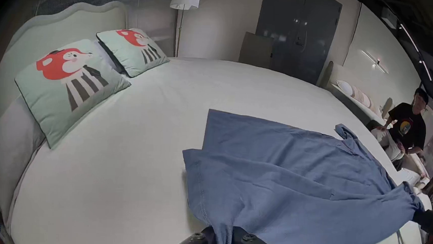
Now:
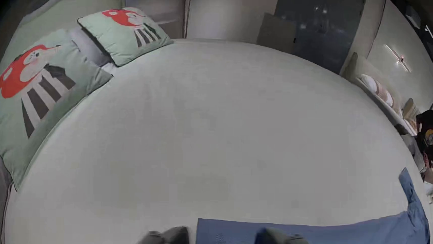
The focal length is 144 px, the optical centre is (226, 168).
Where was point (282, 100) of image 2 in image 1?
[243, 98]
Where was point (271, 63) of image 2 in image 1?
[243, 76]
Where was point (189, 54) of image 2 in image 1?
[184, 71]
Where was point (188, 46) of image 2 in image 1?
[181, 64]
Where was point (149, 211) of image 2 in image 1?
[173, 134]
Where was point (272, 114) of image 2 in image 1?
[234, 103]
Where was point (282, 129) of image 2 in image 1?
[238, 109]
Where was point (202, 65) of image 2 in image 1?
[194, 79]
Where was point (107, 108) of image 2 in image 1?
[137, 100]
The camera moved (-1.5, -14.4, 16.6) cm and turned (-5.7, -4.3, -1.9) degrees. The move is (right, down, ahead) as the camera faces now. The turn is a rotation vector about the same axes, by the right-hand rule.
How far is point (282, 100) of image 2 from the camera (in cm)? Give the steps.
Match in image 1: (243, 98)
Lens distortion: too large to triangulate
Depth by eye ≈ 25.4 cm
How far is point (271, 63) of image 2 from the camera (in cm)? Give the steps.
Match in image 1: (243, 76)
Lens distortion: too large to triangulate
Depth by eye ≈ 43.1 cm
